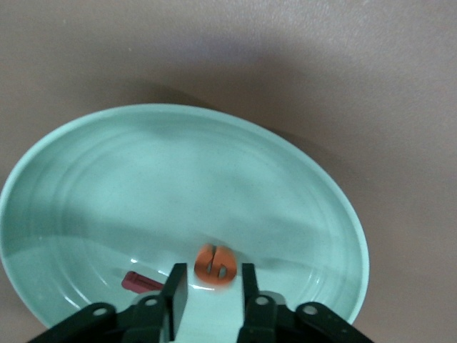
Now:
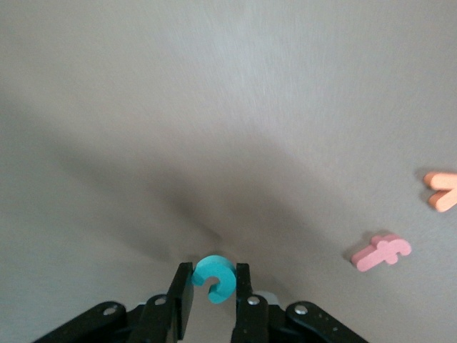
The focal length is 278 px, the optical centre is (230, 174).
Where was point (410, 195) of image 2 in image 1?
out of view
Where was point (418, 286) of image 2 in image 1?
out of view
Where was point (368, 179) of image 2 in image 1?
out of view
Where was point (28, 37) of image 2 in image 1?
[432, 300]
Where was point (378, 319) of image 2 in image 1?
out of view
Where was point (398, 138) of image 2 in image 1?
out of view
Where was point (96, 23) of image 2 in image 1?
out of view
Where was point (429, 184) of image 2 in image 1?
out of view
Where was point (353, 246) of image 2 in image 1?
out of view
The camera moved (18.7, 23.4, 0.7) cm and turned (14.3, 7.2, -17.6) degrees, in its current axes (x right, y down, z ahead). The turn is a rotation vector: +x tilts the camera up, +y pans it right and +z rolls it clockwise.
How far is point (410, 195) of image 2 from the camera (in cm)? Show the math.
In image 1: out of view, so can't triangulate
Depth ≈ 16.1 cm
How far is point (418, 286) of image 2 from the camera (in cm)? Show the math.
In image 1: out of view, so can't triangulate
Depth ≈ 17.2 cm
